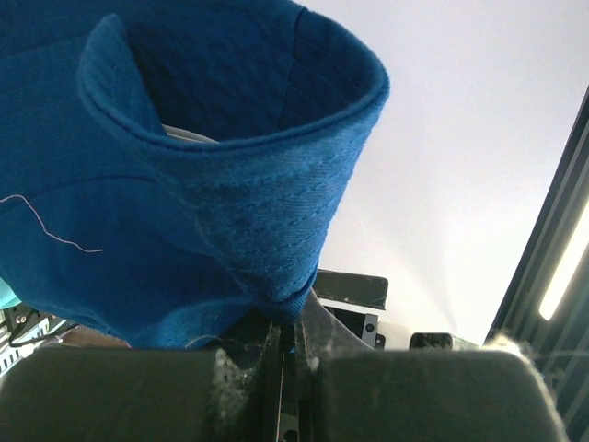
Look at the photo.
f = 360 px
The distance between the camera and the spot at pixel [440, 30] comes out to 68.1cm.
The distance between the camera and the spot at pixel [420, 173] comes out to 79.1cm.
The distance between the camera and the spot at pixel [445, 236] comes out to 83.9cm.
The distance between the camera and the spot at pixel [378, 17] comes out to 69.0cm.
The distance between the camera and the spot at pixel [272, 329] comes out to 8.2cm.
